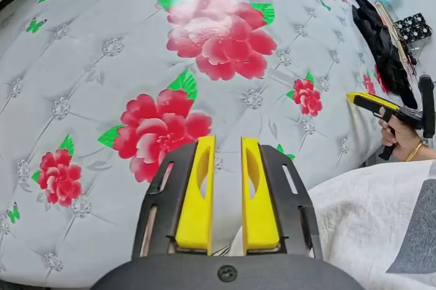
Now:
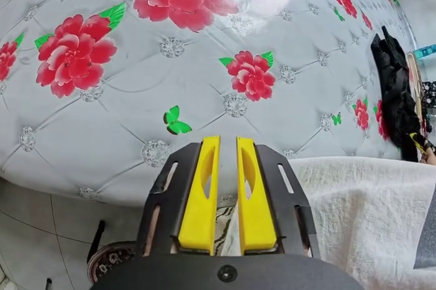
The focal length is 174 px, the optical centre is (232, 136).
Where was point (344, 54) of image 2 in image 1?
[344, 43]
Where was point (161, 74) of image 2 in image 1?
[258, 124]
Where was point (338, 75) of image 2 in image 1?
[347, 65]
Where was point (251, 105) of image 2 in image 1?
[316, 120]
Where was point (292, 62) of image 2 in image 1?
[322, 72]
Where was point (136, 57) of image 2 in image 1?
[233, 119]
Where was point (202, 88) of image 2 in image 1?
[287, 123]
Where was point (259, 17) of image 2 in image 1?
[289, 44]
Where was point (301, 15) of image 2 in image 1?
[310, 25]
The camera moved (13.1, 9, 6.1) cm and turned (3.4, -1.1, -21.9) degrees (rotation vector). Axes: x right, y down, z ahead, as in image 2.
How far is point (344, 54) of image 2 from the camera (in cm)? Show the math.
Same point in image 1: (344, 43)
Lens distortion: too large to triangulate
Depth by eye ≈ 33.7 cm
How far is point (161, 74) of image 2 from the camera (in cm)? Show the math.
Same point in image 1: (258, 124)
Lens distortion: too large to triangulate
Depth by eye ≈ 19.5 cm
